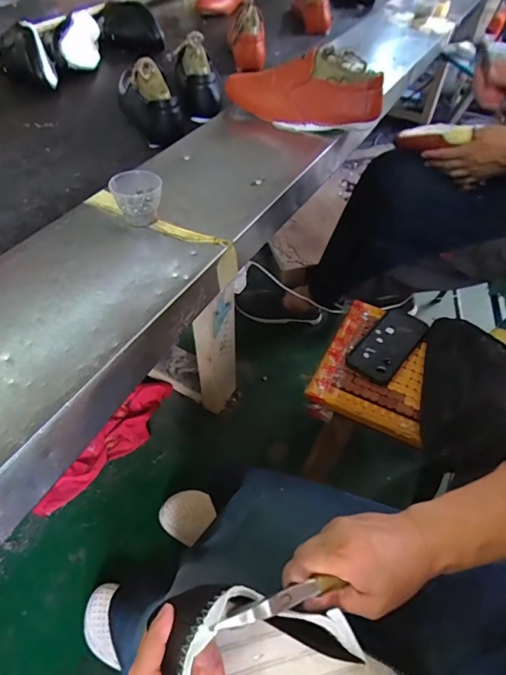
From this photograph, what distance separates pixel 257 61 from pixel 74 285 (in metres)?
0.834

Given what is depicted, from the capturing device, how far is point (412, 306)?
1.390 metres

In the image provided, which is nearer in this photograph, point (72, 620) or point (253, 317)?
point (72, 620)

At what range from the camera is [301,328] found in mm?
1406

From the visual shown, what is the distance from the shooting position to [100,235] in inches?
21.75

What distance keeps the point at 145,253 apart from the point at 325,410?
371 millimetres

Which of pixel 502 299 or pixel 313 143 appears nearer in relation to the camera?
pixel 313 143

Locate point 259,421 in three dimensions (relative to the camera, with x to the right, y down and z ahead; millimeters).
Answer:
(18, 228, 1167)

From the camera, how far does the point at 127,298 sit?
477 mm

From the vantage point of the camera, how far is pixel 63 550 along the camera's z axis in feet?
3.152

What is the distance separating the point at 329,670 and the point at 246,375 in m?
0.950

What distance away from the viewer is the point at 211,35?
52.54 inches

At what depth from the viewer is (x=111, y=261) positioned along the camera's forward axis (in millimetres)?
519

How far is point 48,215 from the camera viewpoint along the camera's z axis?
63.6cm

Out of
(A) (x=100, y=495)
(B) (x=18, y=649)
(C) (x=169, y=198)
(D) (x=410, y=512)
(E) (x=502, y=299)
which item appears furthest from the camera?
(E) (x=502, y=299)

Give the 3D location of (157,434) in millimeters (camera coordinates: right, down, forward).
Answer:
(-253, 257, 1141)

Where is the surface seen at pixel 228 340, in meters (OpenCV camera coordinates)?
(-0.058, 0.008, 0.998)

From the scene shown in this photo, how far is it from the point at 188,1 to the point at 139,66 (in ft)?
3.260

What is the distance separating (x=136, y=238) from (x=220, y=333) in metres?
0.414

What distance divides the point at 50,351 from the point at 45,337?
0.020m

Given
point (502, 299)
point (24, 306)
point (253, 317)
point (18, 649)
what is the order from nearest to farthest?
point (24, 306) → point (18, 649) → point (502, 299) → point (253, 317)

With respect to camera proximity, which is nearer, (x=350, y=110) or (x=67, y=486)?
(x=350, y=110)

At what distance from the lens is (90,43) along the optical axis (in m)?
1.024
